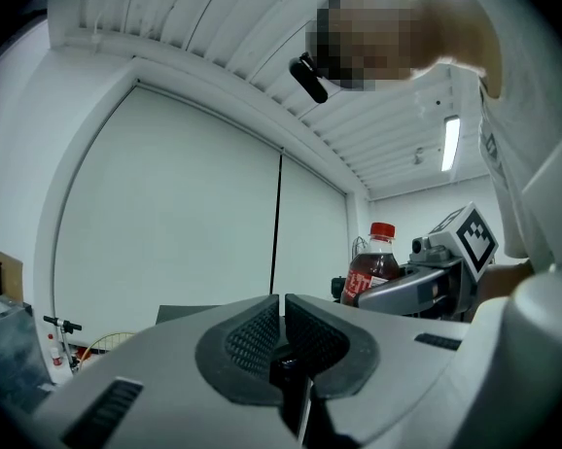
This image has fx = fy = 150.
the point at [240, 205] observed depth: 50.1 inches
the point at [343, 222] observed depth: 98.7 inches
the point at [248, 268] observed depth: 48.9 inches
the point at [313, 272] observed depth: 69.9 inches
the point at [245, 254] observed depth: 48.9 inches
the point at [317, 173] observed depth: 83.5 inches
